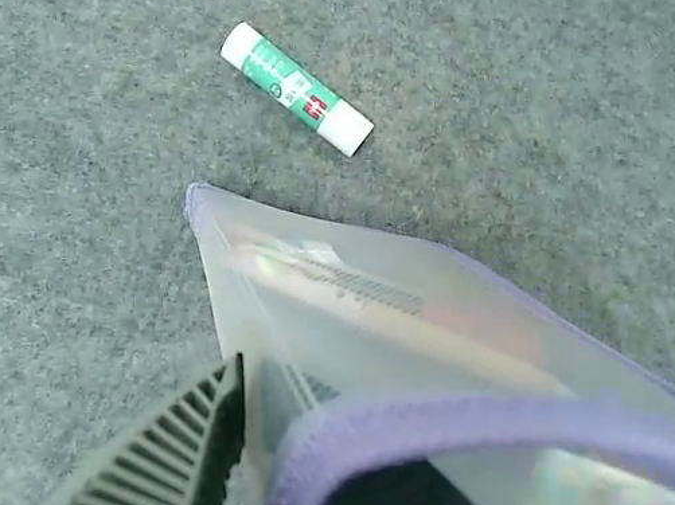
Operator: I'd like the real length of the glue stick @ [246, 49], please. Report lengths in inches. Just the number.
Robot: 3.2
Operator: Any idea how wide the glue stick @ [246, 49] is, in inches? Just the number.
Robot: 0.8
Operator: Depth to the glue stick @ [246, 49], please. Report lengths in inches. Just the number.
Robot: 11.3
